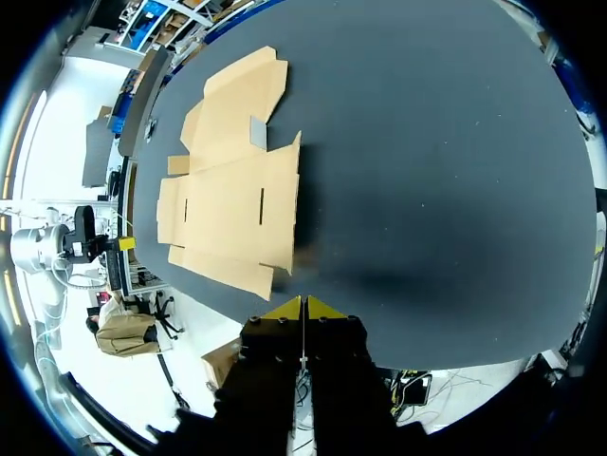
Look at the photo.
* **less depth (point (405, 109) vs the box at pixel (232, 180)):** Point (405, 109).
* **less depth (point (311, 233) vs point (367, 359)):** Point (367, 359).
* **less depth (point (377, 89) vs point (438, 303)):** Point (438, 303).
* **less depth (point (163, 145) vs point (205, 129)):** Point (205, 129).
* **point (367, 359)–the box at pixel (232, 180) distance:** 26.6 centimeters.
